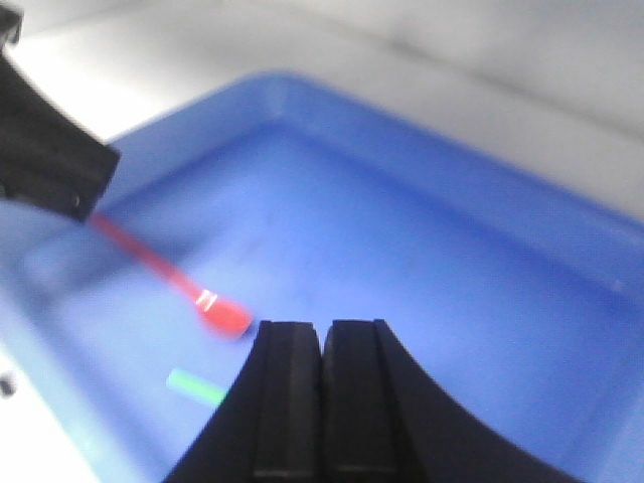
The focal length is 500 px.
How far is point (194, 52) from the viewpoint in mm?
482

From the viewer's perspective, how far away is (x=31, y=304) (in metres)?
0.246

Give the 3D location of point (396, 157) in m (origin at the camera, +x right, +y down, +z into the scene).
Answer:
(0.050, -0.047, 0.333)

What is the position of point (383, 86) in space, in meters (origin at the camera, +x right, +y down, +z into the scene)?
(0.053, -0.122, 0.431)

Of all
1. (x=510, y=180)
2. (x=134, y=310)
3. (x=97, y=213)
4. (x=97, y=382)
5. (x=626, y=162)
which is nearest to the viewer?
(x=97, y=382)

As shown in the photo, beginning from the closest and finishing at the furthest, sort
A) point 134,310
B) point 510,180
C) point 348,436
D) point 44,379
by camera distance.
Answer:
point 348,436, point 44,379, point 134,310, point 510,180

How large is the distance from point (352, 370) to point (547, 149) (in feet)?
1.036

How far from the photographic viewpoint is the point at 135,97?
0.421m

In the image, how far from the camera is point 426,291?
0.862 feet

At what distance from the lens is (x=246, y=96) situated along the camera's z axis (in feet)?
1.213

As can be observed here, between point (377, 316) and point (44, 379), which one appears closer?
point (44, 379)

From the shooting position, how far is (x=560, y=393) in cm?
22.1

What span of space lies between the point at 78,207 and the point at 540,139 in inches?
12.30

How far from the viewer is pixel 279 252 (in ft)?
0.935

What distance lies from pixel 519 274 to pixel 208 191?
195mm

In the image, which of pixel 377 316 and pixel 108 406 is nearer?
pixel 108 406

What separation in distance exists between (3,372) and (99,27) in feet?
1.357

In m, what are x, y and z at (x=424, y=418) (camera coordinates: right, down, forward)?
(0.016, 0.030, 0.077)

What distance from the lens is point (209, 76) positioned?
17.54 inches

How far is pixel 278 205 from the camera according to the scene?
1.029 feet

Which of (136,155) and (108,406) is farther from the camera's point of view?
(136,155)

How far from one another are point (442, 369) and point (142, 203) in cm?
20.7

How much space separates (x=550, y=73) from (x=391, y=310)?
26.3cm
